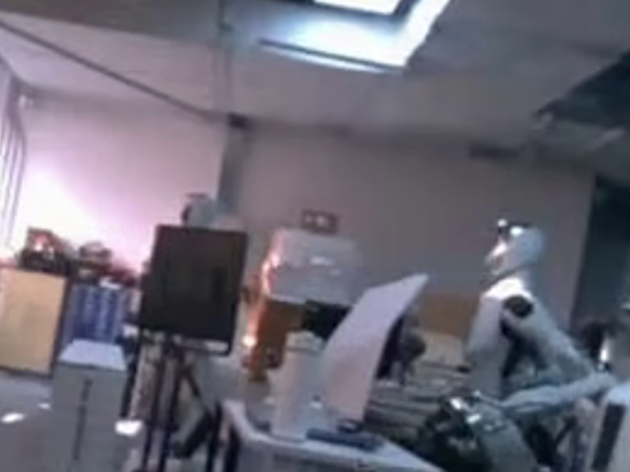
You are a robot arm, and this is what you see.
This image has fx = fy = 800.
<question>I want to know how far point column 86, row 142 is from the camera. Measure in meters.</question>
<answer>8.019 meters.</answer>
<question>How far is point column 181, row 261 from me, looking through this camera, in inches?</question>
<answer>93.2 inches.</answer>
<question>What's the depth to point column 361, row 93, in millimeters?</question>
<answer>7555 millimeters.</answer>
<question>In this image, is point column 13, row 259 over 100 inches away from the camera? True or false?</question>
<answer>True.</answer>
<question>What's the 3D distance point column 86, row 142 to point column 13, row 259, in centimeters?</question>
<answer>140.3 centimeters.</answer>
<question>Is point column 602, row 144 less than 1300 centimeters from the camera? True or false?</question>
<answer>True.</answer>
